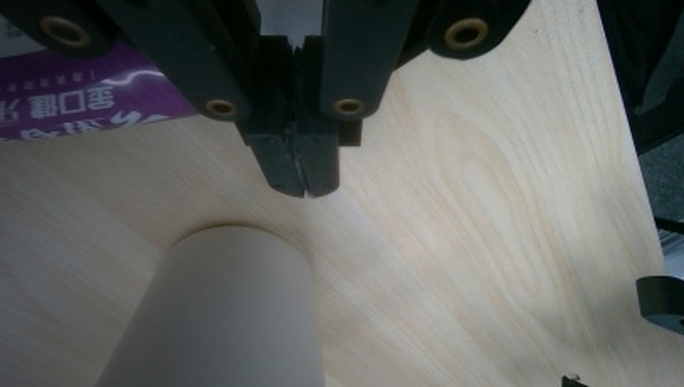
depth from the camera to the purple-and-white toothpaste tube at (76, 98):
9.4 centimeters
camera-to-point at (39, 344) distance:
17.8 centimeters
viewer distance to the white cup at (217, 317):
10.6 centimeters
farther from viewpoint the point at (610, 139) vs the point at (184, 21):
the point at (610, 139)
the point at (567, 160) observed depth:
15.6 centimeters
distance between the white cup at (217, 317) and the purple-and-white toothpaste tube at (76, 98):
7.0 centimeters
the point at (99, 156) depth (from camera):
13.4 centimeters
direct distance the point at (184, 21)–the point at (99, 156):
10.9 centimeters
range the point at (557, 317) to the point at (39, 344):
27.4 centimeters
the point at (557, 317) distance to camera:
20.9 centimeters
